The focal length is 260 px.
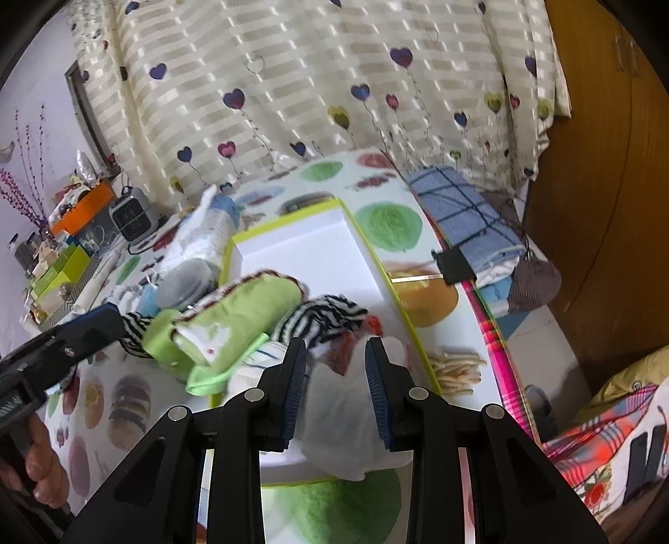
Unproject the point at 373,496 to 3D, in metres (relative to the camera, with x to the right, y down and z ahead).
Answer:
(0.025, 0.135, 0.117)

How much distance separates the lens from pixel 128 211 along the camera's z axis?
47.5 cm

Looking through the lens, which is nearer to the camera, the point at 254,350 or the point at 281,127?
the point at 254,350

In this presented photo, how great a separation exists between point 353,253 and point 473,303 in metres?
0.135

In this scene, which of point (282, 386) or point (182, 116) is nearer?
point (282, 386)

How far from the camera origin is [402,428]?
0.218ft

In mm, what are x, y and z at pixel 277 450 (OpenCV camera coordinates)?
(-17, 52, 66)

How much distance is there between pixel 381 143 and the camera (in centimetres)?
60.0

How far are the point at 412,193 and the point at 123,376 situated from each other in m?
0.474

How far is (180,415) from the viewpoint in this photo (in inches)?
2.46

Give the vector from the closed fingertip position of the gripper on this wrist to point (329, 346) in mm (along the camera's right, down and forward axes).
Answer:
(-3, 8, 41)

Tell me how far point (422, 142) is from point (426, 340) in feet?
2.155

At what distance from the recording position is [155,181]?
58.6cm

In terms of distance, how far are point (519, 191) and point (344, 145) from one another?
653mm

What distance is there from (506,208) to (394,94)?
428mm

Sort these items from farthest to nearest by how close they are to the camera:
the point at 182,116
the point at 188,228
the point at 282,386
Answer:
the point at 182,116 > the point at 188,228 > the point at 282,386

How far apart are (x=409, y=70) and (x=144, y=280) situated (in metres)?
0.785

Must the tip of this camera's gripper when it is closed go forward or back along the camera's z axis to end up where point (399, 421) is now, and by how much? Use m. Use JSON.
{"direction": "back", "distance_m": 0.060}

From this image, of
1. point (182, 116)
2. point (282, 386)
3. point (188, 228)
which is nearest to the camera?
point (282, 386)

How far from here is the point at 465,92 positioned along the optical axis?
0.505 metres

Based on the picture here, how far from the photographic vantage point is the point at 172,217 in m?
0.567

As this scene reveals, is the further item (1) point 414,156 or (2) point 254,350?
(1) point 414,156

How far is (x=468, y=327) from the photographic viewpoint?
18.4 centimetres

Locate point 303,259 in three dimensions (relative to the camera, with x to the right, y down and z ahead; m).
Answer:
(-0.034, -0.024, 0.292)

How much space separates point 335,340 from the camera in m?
0.175

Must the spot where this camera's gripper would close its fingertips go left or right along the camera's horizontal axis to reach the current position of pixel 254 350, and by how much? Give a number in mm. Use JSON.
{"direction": "left", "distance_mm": 55}

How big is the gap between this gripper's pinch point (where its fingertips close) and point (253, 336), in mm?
72
